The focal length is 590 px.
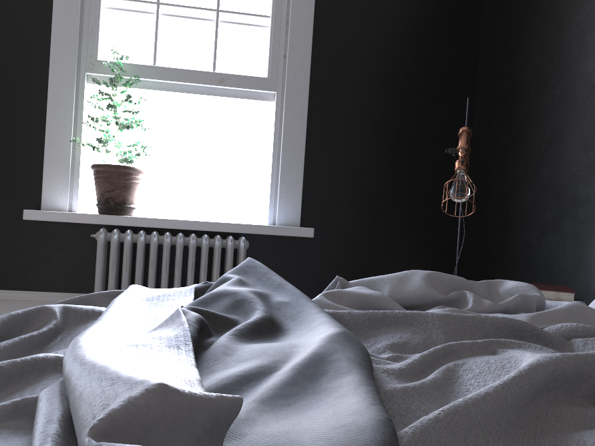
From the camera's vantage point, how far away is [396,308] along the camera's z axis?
5.52 ft

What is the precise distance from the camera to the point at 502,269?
424 centimetres

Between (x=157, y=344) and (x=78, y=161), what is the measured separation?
137 inches

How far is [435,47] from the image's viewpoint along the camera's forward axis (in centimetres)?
475

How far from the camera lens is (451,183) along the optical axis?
479cm

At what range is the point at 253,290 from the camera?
1486 millimetres

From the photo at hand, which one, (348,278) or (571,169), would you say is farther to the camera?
(348,278)

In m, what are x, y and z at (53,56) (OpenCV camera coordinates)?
(-1.69, -1.16, 4.08)

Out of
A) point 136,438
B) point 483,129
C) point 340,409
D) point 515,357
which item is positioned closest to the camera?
point 136,438

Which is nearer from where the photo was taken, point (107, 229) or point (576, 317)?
point (576, 317)

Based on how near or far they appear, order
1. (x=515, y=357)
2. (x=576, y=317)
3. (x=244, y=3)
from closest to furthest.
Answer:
(x=515, y=357) → (x=576, y=317) → (x=244, y=3)

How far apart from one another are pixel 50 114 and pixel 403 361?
3.59m

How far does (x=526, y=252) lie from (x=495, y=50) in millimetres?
1619

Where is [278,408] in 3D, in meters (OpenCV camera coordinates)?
(-0.02, 0.24, 0.75)

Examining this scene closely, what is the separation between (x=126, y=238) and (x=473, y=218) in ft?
8.70

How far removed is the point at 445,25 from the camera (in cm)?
476

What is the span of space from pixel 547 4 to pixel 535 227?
146 centimetres

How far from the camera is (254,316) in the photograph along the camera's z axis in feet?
4.09

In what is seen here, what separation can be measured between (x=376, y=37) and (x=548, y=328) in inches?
143

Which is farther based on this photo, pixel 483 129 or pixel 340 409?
pixel 483 129

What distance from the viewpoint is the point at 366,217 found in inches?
183

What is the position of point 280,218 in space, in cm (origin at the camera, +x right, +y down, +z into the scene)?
(-12, -3, 439)

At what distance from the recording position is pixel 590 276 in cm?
334
